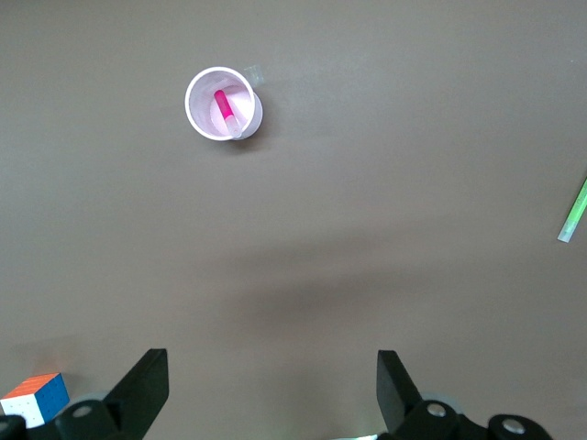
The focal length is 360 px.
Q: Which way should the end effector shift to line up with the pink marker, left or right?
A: left
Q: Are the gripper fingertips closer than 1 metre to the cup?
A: yes
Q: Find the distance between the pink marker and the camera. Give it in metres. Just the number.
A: 0.448
